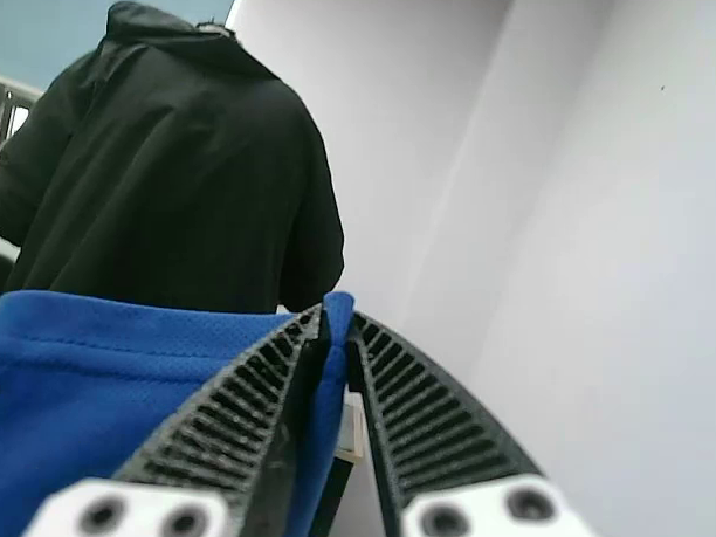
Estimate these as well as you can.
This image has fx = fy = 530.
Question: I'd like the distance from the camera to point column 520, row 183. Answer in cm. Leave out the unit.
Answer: 135.8

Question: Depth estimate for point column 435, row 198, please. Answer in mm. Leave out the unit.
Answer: 1492

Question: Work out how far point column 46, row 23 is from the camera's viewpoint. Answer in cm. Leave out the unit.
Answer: 175.6

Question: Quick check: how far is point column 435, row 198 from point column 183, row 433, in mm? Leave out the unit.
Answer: 1439

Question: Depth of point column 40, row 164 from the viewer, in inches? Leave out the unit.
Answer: 27.2

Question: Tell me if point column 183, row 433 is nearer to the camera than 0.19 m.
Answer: yes

